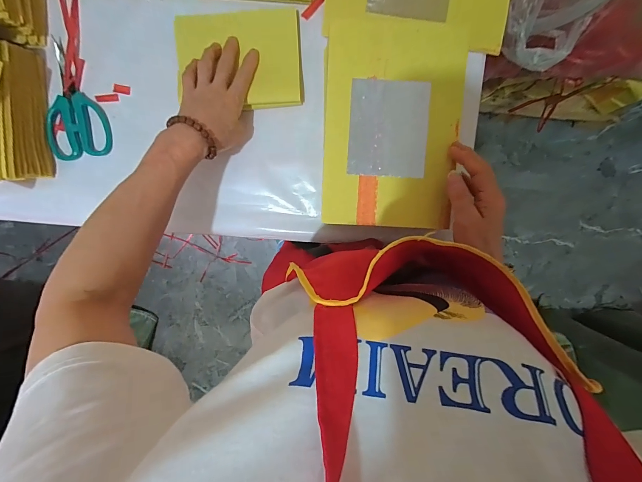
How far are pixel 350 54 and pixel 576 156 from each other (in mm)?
1417

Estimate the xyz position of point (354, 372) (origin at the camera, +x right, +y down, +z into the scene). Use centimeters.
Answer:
(1.8, 7.1, 16.2)

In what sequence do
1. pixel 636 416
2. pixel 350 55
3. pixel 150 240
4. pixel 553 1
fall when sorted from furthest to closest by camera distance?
1. pixel 636 416
2. pixel 553 1
3. pixel 350 55
4. pixel 150 240

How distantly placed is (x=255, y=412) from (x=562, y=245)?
1.555 m

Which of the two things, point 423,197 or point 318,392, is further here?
point 423,197

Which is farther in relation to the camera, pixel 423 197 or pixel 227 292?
pixel 227 292

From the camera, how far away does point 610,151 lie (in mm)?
1295

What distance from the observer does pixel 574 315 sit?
4.184ft

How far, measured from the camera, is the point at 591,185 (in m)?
1.337

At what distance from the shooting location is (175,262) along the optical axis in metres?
1.388

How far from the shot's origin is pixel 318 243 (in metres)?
0.432

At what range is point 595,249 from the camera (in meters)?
1.292

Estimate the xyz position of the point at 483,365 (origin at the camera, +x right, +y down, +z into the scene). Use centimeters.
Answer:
(9.2, 7.0, 16.9)

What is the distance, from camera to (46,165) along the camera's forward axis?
1.381 feet

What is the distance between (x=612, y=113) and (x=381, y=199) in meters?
1.342

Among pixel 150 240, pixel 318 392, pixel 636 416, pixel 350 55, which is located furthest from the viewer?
pixel 636 416

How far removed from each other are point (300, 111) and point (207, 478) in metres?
0.396

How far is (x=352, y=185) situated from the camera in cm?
35.7

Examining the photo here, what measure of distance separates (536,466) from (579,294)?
5.355 ft

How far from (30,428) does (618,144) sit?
1.879 metres

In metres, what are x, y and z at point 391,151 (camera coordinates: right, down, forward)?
(0.082, -0.104, 0.353)

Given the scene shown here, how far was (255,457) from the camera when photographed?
13.9cm
